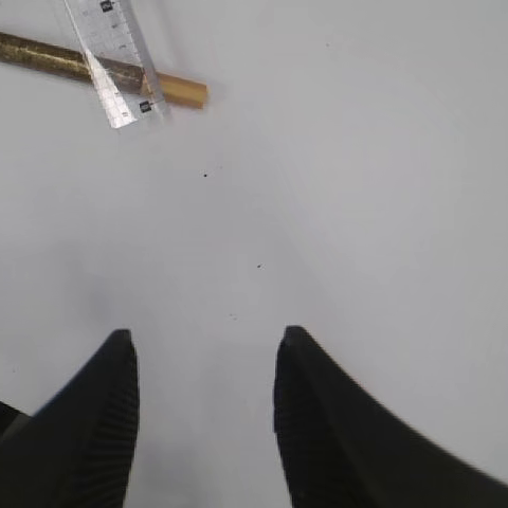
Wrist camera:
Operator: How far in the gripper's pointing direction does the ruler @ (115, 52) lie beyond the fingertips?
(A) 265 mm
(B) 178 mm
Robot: (B)
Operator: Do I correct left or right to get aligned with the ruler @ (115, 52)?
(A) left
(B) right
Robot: (A)
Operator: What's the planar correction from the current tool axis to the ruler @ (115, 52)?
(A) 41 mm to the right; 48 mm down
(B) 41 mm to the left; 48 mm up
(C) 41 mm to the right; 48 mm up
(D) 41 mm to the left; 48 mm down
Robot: (B)
